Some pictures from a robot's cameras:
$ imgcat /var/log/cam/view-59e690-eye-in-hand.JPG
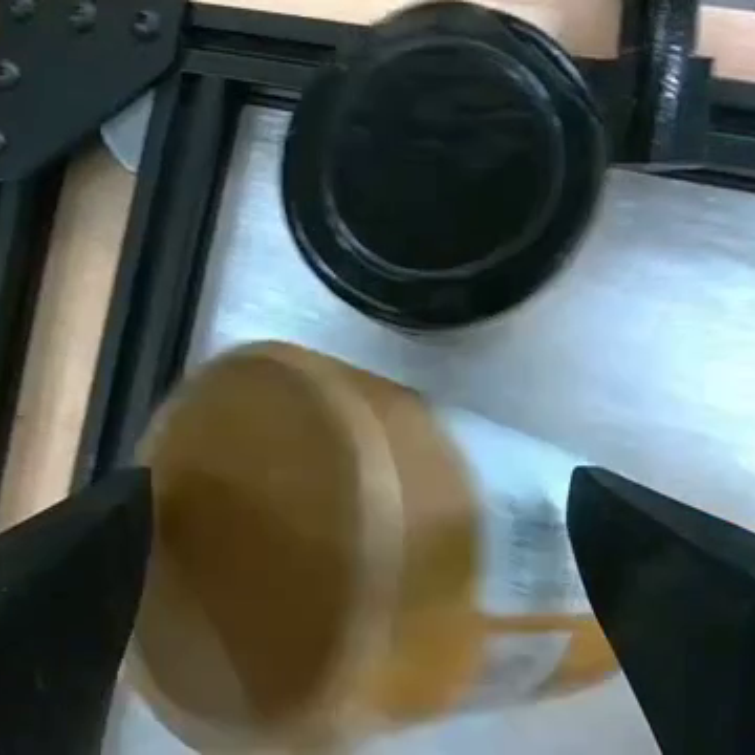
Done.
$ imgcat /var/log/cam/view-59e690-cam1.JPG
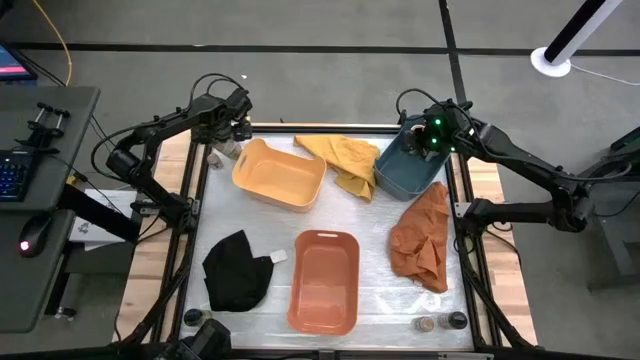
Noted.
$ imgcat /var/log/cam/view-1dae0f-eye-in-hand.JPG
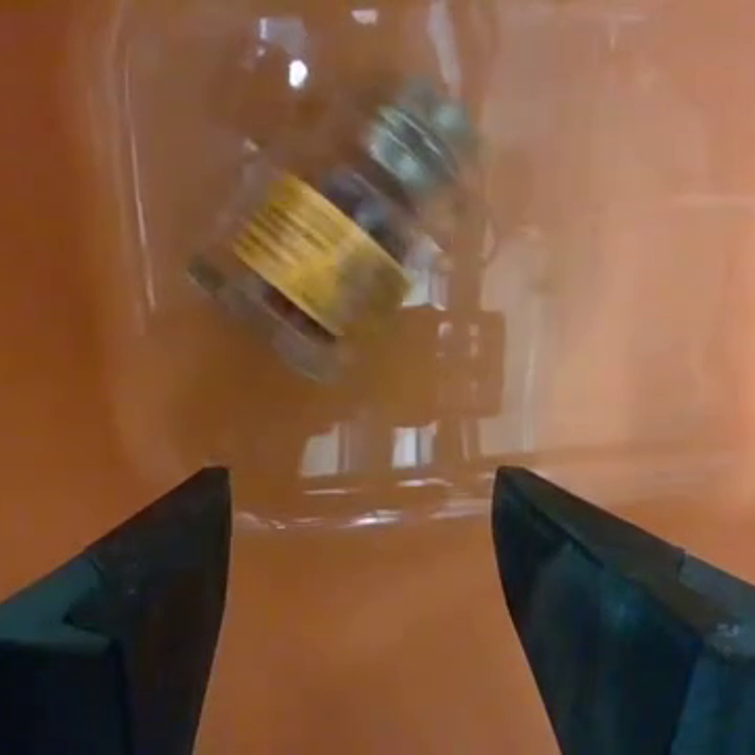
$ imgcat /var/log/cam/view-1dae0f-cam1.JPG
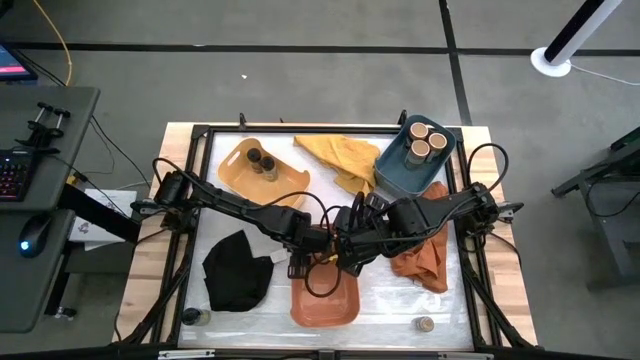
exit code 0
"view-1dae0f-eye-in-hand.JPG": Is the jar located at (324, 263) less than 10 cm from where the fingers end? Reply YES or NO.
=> YES
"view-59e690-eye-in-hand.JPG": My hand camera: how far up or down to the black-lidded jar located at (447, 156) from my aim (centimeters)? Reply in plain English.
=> The gripper's vertical error to the black-lidded jar located at (447, 156), expressed in its own frame, is 5.3 cm up.
